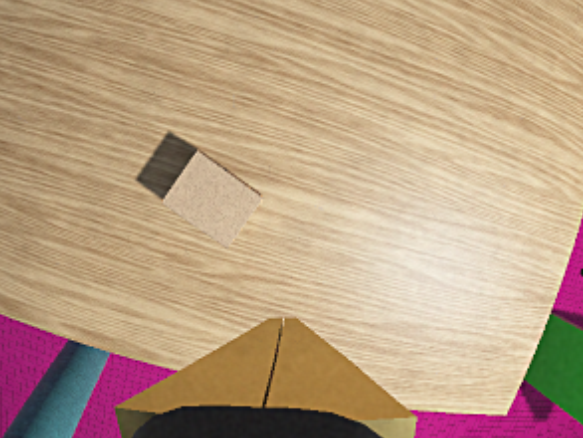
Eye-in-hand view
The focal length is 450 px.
- Tell me whether point (124, 219) is closer to the camera than point (488, 403). (yes/no)
- yes
- Along the viewing direction, how far away is point (526, 22), in centimeters? Reply in plain English.
- In this image, the depth of point (526, 22) is roughly 49.2 cm.
- How much distance separates the camera from the box seen at (211, 198), in centimeters? Reply in plain English.
- Seen from the camera, the box seen at (211, 198) lies at a depth of 43.2 cm.
- Who's farther from the camera here, point (426, 359) or point (297, 68)? Reply in plain English.
- Measured from the camera, the farther of point (426, 359) and point (297, 68) is point (426, 359).
- What's the depth to point (309, 152), in centimeters? Reply in plain English.
- The image puts point (309, 152) at a depth of 48.2 cm.
